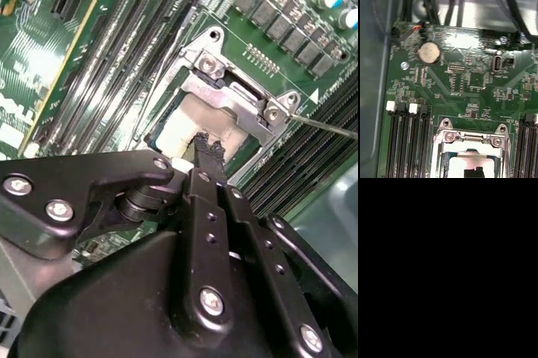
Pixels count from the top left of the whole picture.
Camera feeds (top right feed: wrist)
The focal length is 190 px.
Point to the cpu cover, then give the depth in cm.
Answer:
(469, 138), 17.6 cm

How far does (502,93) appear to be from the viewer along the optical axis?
0.183m

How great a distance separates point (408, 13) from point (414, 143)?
136 mm

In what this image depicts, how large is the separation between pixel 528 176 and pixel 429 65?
146 millimetres

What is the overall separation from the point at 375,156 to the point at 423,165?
0.047 m

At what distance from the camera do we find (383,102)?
189mm

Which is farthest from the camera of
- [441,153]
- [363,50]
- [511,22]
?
[511,22]

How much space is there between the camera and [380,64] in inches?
7.12

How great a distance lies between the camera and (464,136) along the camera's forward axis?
0.177 m

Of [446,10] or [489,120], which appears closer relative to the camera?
[489,120]

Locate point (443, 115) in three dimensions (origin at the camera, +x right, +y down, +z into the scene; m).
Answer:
(-0.006, 0.026, 0.185)

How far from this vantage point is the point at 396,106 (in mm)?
176

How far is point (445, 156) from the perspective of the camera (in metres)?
0.178

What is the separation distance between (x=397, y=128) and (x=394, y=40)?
0.086m

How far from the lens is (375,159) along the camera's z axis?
181 millimetres

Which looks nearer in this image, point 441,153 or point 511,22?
point 441,153

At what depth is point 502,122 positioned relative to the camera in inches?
7.11

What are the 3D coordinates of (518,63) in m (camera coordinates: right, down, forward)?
(0.069, -0.025, 0.184)
